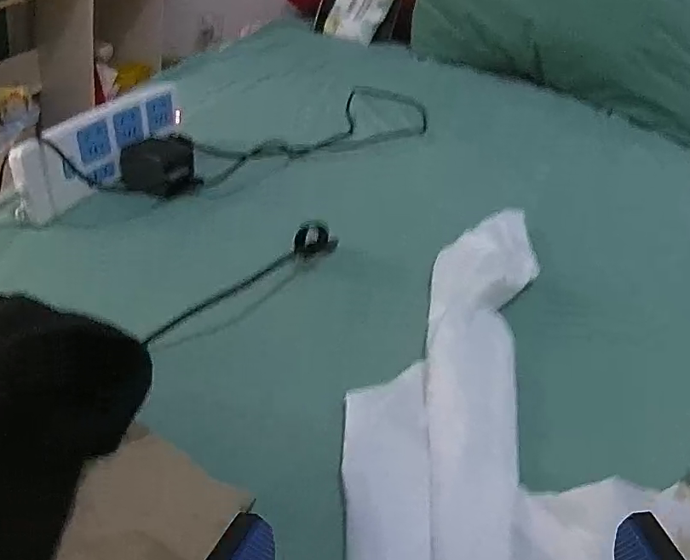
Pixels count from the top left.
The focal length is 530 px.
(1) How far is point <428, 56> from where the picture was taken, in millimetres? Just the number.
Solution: 999
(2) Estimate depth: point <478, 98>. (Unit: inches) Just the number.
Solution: 31
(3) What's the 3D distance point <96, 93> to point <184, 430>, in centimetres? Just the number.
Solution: 147
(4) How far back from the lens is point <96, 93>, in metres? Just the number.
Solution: 1.39
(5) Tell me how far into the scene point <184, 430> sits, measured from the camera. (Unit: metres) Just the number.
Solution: 0.26
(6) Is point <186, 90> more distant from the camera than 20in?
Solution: yes
